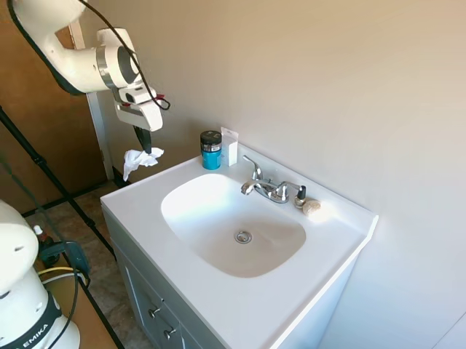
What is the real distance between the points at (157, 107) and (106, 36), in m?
0.195
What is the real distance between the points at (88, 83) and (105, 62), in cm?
6.4
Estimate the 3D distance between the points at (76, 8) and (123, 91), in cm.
29.0
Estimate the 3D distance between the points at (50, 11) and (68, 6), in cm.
2.9
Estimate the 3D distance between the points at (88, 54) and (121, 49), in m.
0.072
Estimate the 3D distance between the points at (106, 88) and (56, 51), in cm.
12.1
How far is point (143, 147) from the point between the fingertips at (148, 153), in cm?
2.7
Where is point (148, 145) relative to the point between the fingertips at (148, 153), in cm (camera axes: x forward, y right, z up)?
-2.4, 0.5, 2.2
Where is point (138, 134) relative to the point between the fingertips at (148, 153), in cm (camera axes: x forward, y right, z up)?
-3.7, -1.9, 5.3
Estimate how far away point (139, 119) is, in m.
0.790
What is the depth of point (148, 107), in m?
0.747
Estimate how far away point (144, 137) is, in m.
0.845
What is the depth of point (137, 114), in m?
0.788
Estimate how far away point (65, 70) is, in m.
0.621
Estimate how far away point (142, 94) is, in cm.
73.8
